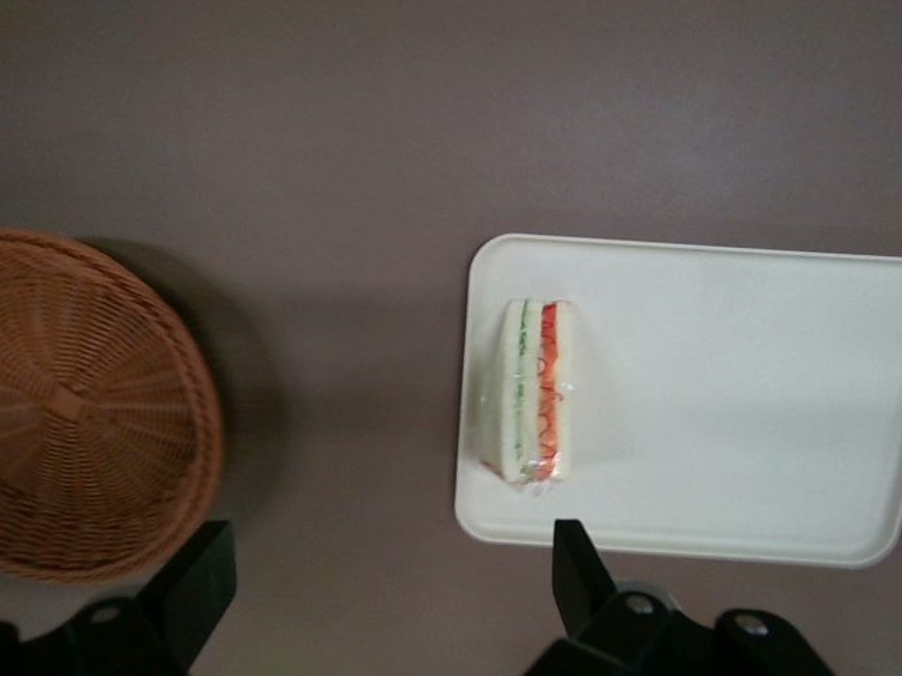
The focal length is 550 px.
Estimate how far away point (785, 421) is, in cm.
44.2
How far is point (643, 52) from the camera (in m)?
0.388
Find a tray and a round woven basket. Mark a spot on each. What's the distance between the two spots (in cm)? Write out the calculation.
Tray: pixel (737, 428), depth ~ 44.5 cm
Round woven basket: pixel (110, 421), depth ~ 46.1 cm
Offset across the image ~ 52.4 cm
Depth offset = 46.1 - 44.5 = 1.6 cm
Distance = sqrt(offset across the image**2 + depth offset**2) = sqrt(52.4**2 + 1.6**2) = 52.4 cm
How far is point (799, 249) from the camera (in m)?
0.412
